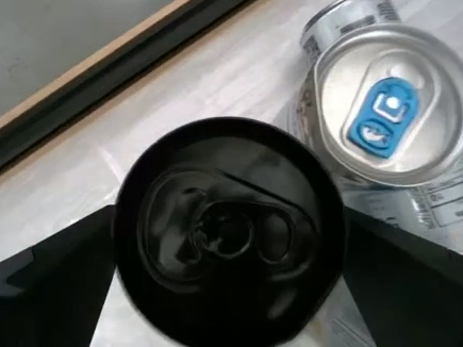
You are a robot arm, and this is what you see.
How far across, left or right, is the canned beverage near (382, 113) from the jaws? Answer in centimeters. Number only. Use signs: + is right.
+4.6
